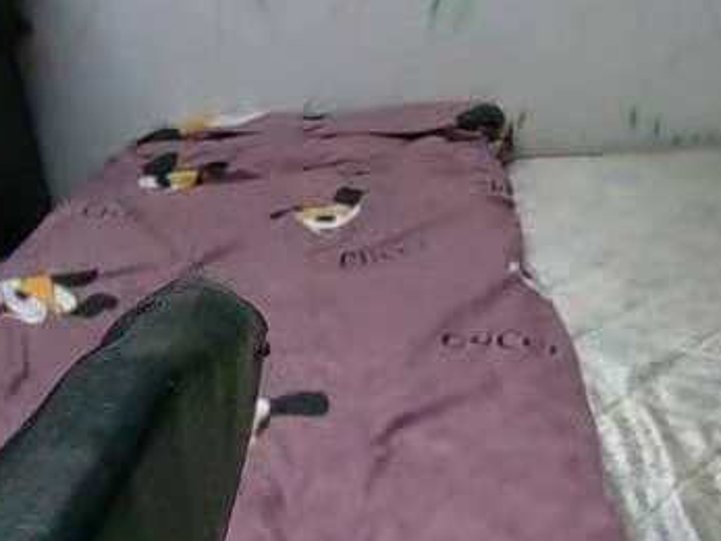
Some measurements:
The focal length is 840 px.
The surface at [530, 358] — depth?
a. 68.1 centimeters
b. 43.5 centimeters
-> a.
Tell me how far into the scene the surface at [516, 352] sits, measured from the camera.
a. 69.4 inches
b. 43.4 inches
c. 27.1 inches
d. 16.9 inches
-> c.
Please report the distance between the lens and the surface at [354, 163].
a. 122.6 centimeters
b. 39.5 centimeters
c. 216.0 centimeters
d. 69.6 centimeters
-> a.
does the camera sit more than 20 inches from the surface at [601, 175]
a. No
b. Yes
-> b.
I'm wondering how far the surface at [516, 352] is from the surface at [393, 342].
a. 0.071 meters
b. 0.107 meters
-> b.
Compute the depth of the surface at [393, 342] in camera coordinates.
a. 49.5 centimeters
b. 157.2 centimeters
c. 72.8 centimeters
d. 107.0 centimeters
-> c.
